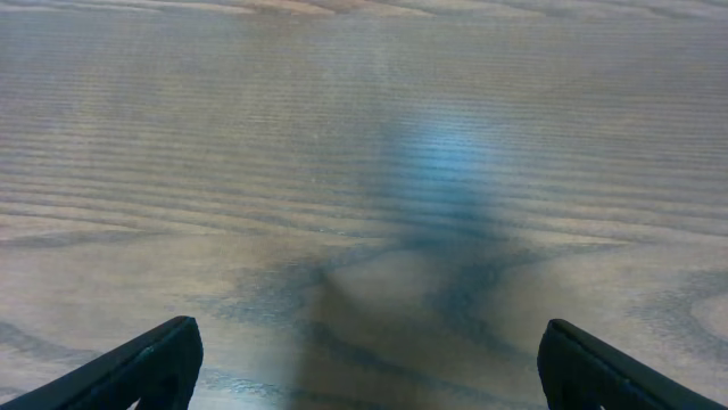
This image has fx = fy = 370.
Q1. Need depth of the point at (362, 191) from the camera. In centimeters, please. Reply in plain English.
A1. The point at (362, 191) appears at a camera distance of 21.5 centimeters.

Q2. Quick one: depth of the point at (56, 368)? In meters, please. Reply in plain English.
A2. The camera is separated from the point at (56, 368) by 0.178 meters.

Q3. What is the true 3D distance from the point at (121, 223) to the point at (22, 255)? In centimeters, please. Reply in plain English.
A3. The real-world distance between the point at (121, 223) and the point at (22, 255) is approximately 5.4 centimeters.

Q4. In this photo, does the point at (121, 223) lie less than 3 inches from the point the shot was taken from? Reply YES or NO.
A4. NO

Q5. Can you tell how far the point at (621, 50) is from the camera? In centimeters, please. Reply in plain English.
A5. In camera coordinates, the point at (621, 50) has a depth of 25.8 centimeters.

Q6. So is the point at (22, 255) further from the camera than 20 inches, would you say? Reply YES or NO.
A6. NO

